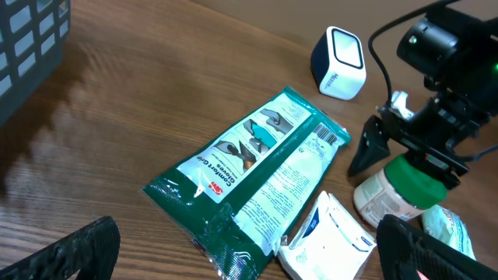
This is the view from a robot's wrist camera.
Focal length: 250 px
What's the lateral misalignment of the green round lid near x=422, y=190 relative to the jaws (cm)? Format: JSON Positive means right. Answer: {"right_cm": 19.8}
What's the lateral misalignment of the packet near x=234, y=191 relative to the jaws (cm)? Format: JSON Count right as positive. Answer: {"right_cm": -1.5}
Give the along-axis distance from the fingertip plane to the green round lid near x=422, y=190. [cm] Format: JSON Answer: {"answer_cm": 16.1}
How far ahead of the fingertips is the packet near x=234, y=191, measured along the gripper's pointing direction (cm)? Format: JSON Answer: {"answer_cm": 15.0}
